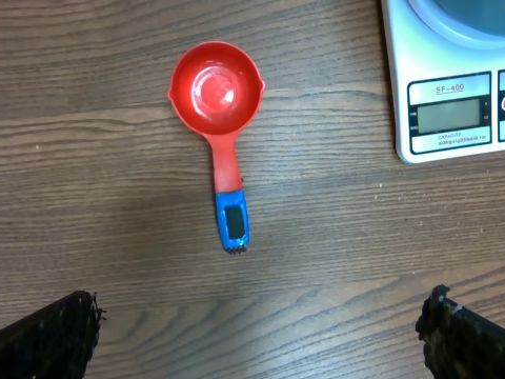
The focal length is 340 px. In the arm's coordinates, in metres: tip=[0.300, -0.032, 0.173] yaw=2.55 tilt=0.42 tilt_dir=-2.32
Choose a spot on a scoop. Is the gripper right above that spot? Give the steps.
Scoop: pixel (217, 85)
Going straight down, the gripper lands at: (246, 226)
Error right in the image ~ -0.024 m
Error up in the image ~ 0.107 m
Image right, in the arm's axes = (cos(yaw), sin(yaw)) = (cos(2.55), sin(2.55)) = (-0.830, 0.558)
Image up, in the arm's axes = (-sin(yaw), cos(yaw)) = (-0.558, -0.830)
Move = error right * image right + error up * image up = -0.024 * (-0.830, 0.558) + 0.107 * (-0.558, -0.830) = (-0.040, -0.102) m
New position = tip + move = (0.300, -0.032) + (-0.040, -0.102) = (0.260, -0.134) m
Distance to move = sqrt((-0.040)**2 + (-0.102)**2) = 0.110 m
Lined up (within 0.02 m)? 0.110 >= 0.02, so no
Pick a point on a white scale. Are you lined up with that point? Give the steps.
White scale: pixel (488, 88)
Going straight down, the gripper lands at: (246, 226)
Error right in the image ~ 0.185 m
Error up in the image ~ 0.109 m
Image right, in the arm's axes = (cos(yaw), sin(yaw)) = (cos(2.55), sin(2.55)) = (-0.830, 0.558)
Image up, in the arm's axes = (-sin(yaw), cos(yaw)) = (-0.558, -0.830)
Move = error right * image right + error up * image up = 0.185 * (-0.830, 0.558) + 0.109 * (-0.558, -0.830) = (-0.214, 0.013) m
New position = tip + move = (0.300, -0.032) + (-0.214, 0.013) = (0.086, -0.019) m
Distance to move = sqrt((-0.214)**2 + 0.013**2) = 0.214 m
Lined up (within 0.02 m)? 0.214 >= 0.02, so no
